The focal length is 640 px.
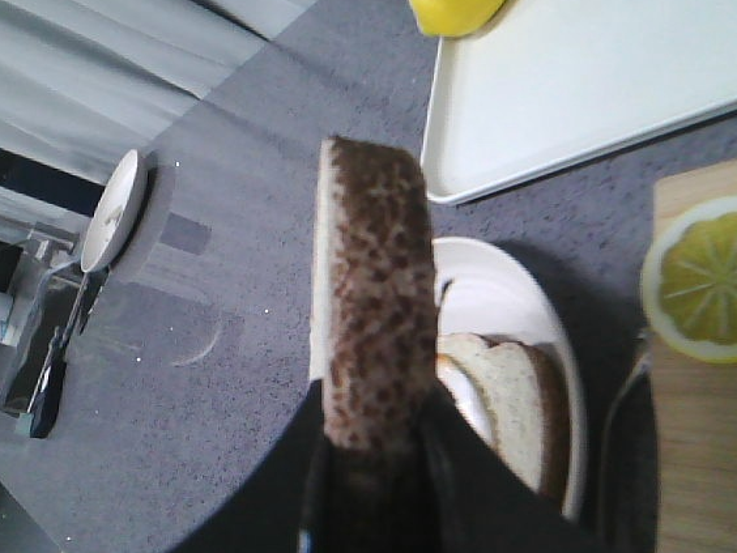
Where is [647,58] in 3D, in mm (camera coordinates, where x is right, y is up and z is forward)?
(127, 99, 291)

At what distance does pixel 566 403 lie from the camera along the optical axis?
24.7 centimetres

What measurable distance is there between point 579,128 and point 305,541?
0.28 meters

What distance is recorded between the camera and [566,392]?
0.25m

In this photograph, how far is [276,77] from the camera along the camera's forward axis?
67.6cm

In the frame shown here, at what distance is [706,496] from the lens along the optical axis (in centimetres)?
19.6

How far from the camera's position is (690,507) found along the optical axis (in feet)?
0.65

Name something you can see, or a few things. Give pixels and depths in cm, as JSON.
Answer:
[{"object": "grey speckled counter", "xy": [254, 183], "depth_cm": 62.2}, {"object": "sandwich", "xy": [516, 400], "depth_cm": 25.6}, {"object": "lemon slice", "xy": [718, 280], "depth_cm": 21.1}, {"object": "white tray", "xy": [605, 68], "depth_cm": 30.9}, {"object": "bread slice", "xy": [373, 301], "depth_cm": 9.3}, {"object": "round white plate", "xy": [528, 309], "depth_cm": 27.3}]

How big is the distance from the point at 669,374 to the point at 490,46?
245 mm

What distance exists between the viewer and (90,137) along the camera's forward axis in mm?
1106

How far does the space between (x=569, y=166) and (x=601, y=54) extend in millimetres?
64

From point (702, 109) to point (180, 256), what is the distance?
0.59 meters

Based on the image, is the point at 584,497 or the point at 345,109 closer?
the point at 584,497

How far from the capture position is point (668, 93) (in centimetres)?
27.4

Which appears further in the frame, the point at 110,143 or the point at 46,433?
the point at 110,143

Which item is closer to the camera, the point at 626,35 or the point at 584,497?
the point at 584,497

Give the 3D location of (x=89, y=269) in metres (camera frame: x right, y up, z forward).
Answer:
(-0.429, 0.010, 0.994)

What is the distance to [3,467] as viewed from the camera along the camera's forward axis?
1054 millimetres
